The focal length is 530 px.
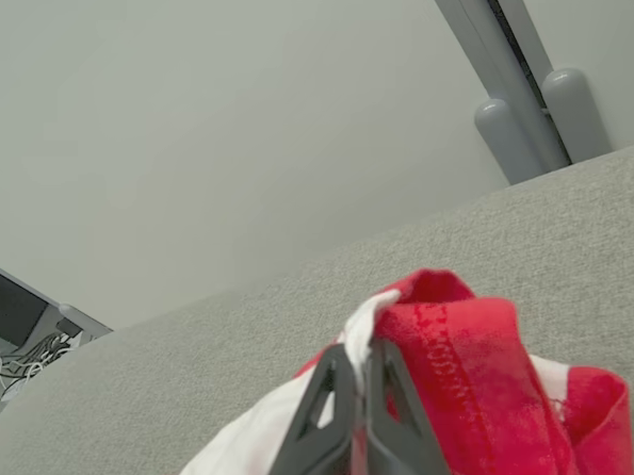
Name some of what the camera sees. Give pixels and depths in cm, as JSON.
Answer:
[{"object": "vertical post", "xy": [511, 64], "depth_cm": 51.8}]

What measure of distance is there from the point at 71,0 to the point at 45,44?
79 mm

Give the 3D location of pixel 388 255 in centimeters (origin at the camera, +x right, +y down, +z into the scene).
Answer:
(3.8, 0.9, 28.0)

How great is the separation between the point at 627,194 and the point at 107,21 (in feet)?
1.900

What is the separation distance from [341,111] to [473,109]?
0.144 metres

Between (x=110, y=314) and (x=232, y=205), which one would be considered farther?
(x=110, y=314)

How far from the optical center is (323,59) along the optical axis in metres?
0.570

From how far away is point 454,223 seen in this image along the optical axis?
26.2 centimetres

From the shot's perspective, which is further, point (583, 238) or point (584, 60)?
point (584, 60)

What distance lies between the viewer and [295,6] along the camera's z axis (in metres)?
0.540

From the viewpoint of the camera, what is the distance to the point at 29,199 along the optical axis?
86.6 centimetres

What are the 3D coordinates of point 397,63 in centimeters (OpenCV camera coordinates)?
(8.1, -17.3, 54.9)

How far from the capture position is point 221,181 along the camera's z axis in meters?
0.744

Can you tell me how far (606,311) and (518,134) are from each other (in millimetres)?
418

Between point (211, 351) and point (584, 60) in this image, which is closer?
point (211, 351)

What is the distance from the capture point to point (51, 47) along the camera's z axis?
25.88 inches

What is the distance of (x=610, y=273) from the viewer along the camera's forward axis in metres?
0.173

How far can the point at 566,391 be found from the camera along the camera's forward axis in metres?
0.133
